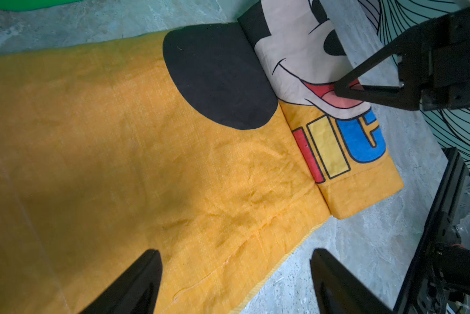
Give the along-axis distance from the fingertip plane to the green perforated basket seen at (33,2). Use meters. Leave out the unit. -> 0.134
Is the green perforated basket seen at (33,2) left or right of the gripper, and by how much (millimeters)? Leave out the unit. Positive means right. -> -178
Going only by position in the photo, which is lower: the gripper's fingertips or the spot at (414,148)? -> the gripper's fingertips
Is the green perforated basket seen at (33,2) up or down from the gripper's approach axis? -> up
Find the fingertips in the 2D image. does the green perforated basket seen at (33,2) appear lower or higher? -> higher
